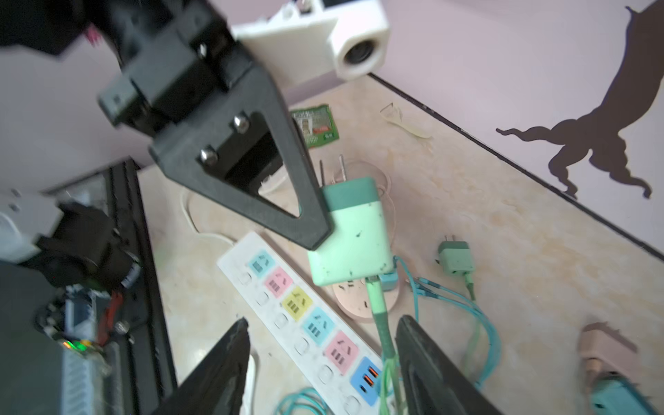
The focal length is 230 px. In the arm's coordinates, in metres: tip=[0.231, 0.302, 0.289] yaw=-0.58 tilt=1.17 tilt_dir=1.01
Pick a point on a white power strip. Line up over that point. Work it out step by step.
White power strip: pixel (333, 356)
Where the gripper would land: (329, 382)
Offset right in the image ≈ 0.005 m
Offset up in the image ≈ 0.025 m
Image right, in the arm's axes = (cos(yaw), sin(yaw)) = (cos(-0.58), sin(-0.58)) = (0.836, -0.548)
Image up, in the arm's axes = (-sin(yaw), cos(yaw)) = (0.548, 0.836)
Move = offset right * image right + offset up * image up = 0.005 * (0.836, -0.548) + 0.025 * (0.548, 0.836) = (0.018, 0.018) m
Goal = tip + move = (0.231, 0.302) + (0.018, 0.018) = (0.249, 0.320) m
Length of the move = sqrt(0.018^2 + 0.018^2) = 0.025 m
Lined up before moving (within 0.02 m)? 0.025 >= 0.02, so no
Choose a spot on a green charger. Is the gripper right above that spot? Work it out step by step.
Green charger: pixel (353, 255)
Where the gripper would land: (329, 382)
Offset right in the image ≈ 0.016 m
Offset up in the image ≈ 0.028 m
Image right, in the arm's axes = (cos(yaw), sin(yaw)) = (cos(-0.58), sin(-0.58)) = (0.836, -0.548)
Image up, in the arm's axes = (-sin(yaw), cos(yaw)) = (0.548, 0.836)
Move = offset right * image right + offset up * image up = 0.016 * (0.836, -0.548) + 0.028 * (0.548, 0.836) = (0.029, 0.015) m
Goal = tip + move = (0.231, 0.302) + (0.029, 0.015) = (0.260, 0.317) m
Length of the move = sqrt(0.029^2 + 0.015^2) = 0.033 m
Lined up (within 0.02 m)? 0.033 >= 0.02, so no
